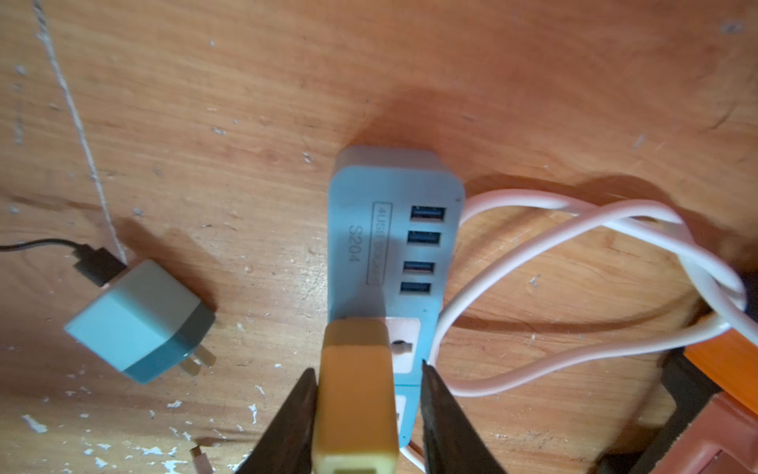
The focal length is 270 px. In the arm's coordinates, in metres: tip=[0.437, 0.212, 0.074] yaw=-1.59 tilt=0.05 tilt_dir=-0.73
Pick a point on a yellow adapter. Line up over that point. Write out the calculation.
Yellow adapter: at (355, 410)
Where the gripper would land: (372, 382)
Offset right in the image: about -0.005 m
Offset up in the image: about 0.007 m (measured parallel to the ground, though from here the point appears below the landing spot)
Image right, in the arm's axes = (cos(yaw), sin(yaw)) = (cos(-1.59), sin(-1.59)) = (-0.019, -1.000)
Image up, in the arm's axes = (-sin(yaw), cos(yaw)) = (1.000, -0.019)
Move = offset right * image right + offset up * image up = -0.005 * (-0.019, -1.000) + 0.007 * (1.000, -0.019) = (0.007, 0.005) m
Goal = tip + move = (0.437, 0.212) + (0.007, 0.005) = (0.444, 0.217) m
Distance to move = sqrt(0.007^2 + 0.005^2) = 0.009 m
Lined up already (within 0.02 m)? 0.009 < 0.02, so yes
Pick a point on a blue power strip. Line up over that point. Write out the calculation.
Blue power strip: at (368, 246)
Where the gripper would land: (372, 382)
Offset right in the image: about -0.001 m
Offset up in the image: about 0.041 m
Image right, in the arm's axes = (cos(yaw), sin(yaw)) = (cos(-1.59), sin(-1.59)) = (-0.019, -1.000)
Image up, in the arm's axes = (-sin(yaw), cos(yaw)) = (1.000, -0.019)
Move = offset right * image right + offset up * image up = -0.001 * (-0.019, -1.000) + 0.041 * (1.000, -0.019) = (0.041, 0.000) m
Goal = tip + move = (0.437, 0.212) + (0.041, 0.000) = (0.478, 0.212) m
Distance to move = sqrt(0.041^2 + 0.000^2) = 0.041 m
Lined up already (within 0.02 m)? 0.041 >= 0.02, so no
